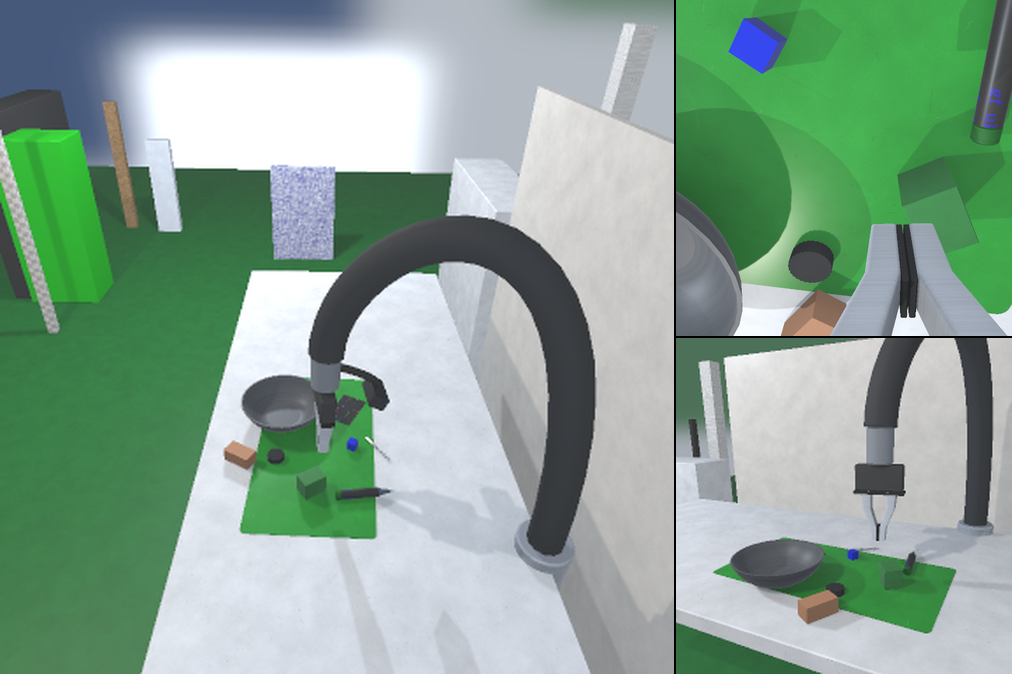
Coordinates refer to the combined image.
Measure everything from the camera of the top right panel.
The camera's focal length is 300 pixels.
How much higher or lower than the tool line is the cap, as seen by the wrist camera? Answer in inches. Return JSON. Use signs: + is down. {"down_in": 3.0}
What is the projected distance from the fingertips to the block at (937, 204) along the approach direction? Answer in inches. Return JSON. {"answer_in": 1.5}
How big is the sideways gap from the hand to the cap, and which way? Answer in inches. Return JSON. Use signs: + is right. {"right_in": -2.2}
Is the marker less than 2.8 inches from the gripper's fingertips? Return JSON. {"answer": false}
so is the block at (937, 204) left of the tool tip or what
Return JSON. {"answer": false}
